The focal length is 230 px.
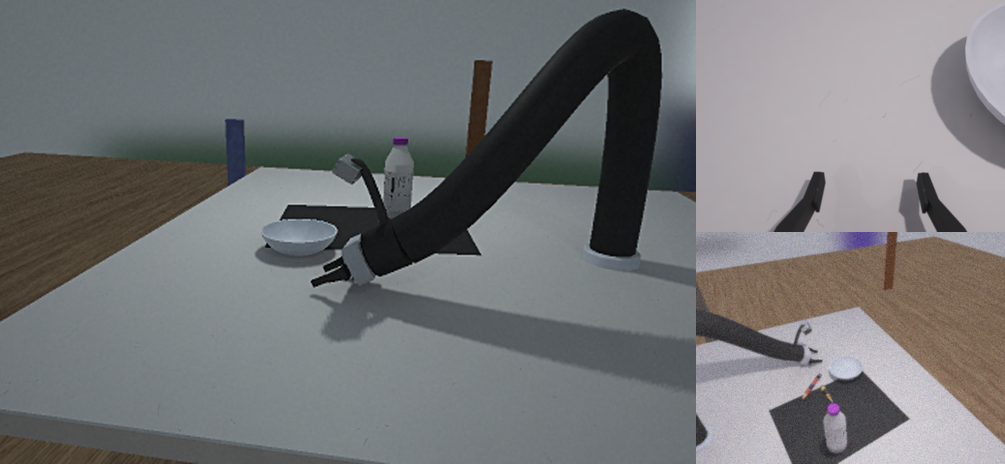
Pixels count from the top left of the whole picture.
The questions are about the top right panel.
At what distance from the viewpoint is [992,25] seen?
17.8cm

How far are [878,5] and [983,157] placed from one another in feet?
0.600

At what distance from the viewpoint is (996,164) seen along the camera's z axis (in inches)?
6.03

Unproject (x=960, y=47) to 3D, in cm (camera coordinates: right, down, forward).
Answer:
(10.2, -6.3, 20.5)

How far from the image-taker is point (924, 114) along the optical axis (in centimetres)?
17.8

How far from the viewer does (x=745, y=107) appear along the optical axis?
0.665 ft

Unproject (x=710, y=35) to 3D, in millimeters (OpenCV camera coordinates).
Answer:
(-145, -84, 252)

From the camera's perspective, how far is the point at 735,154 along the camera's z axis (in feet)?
0.600

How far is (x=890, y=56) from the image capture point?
8.27 inches

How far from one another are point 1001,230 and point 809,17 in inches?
9.77

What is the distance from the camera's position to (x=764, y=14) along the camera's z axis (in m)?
0.258

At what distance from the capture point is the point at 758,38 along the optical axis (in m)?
0.241

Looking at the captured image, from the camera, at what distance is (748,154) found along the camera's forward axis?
18.2cm

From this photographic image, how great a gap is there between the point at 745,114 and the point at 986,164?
190 millimetres

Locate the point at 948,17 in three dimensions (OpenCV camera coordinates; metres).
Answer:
(0.098, -0.099, 0.225)

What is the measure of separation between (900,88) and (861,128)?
0.049 meters
